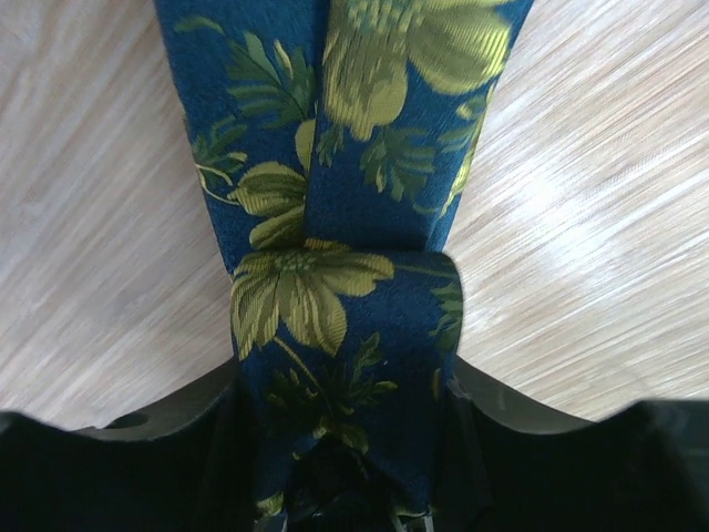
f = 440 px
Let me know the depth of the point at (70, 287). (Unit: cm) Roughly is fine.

12

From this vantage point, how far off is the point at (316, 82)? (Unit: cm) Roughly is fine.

7

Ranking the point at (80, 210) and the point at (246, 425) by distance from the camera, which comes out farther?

point at (80, 210)

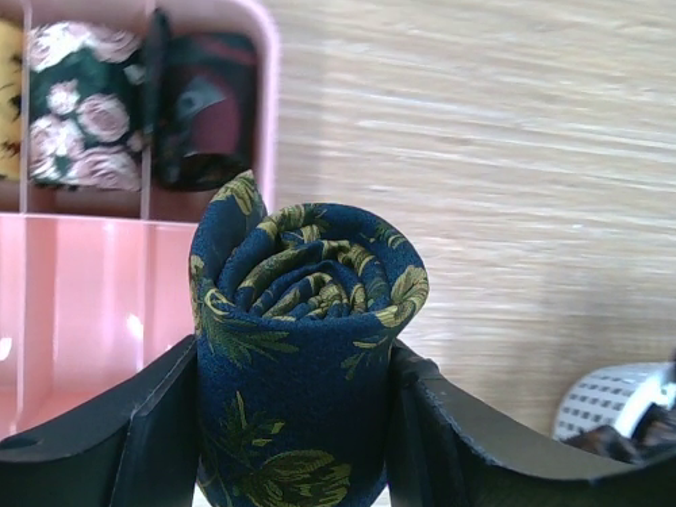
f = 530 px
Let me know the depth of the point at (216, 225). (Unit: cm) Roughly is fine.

13

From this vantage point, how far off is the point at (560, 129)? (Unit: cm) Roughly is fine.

41

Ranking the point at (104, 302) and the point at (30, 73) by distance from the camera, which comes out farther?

point at (104, 302)

